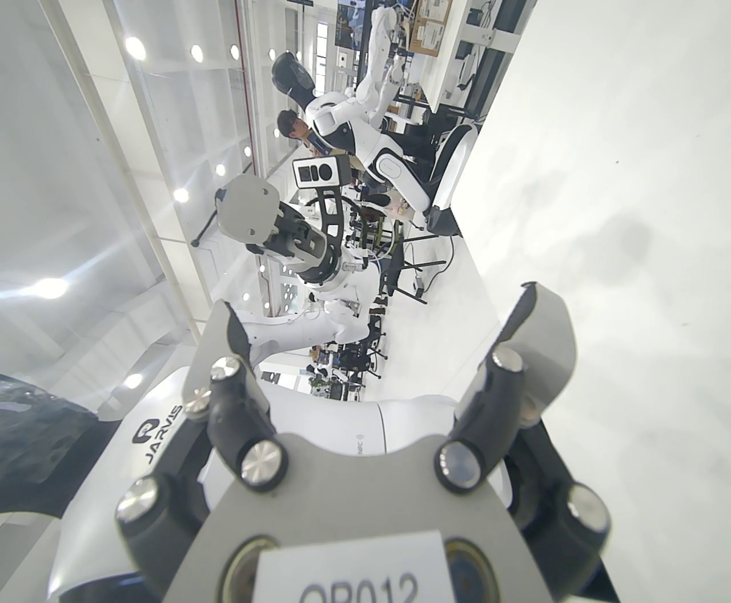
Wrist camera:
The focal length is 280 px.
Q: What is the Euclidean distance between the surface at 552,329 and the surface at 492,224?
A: Around 355 mm, point to point.
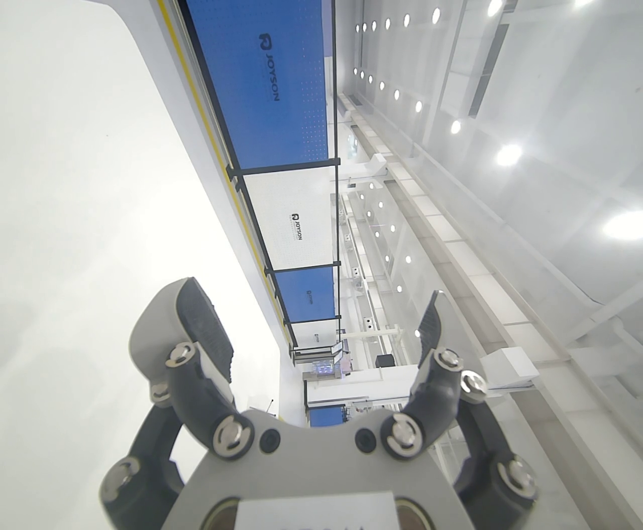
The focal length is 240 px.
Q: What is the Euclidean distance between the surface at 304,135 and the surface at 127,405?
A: Around 2298 mm, point to point.
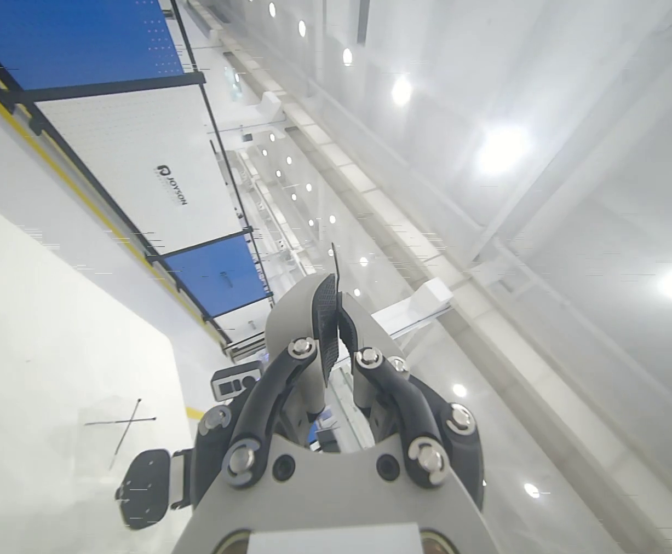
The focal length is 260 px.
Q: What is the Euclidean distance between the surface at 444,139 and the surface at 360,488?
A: Around 4236 mm, point to point.
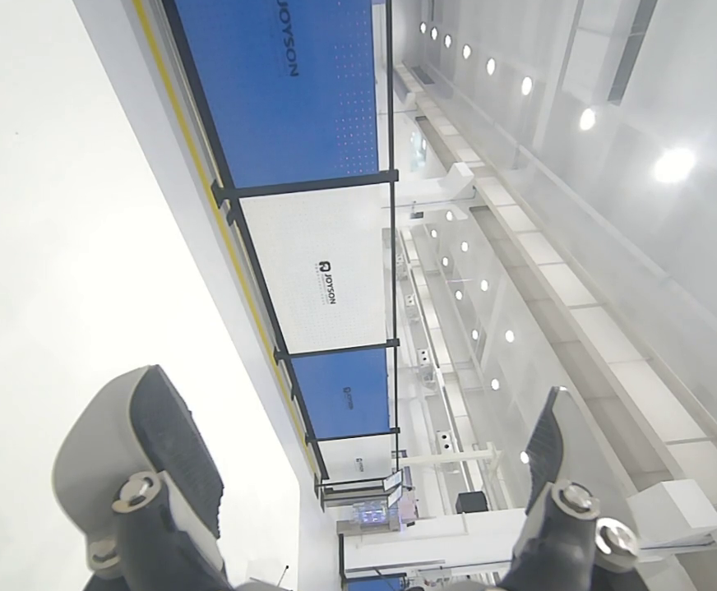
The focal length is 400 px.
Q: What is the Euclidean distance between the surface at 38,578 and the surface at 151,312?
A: Around 243 mm, point to point.
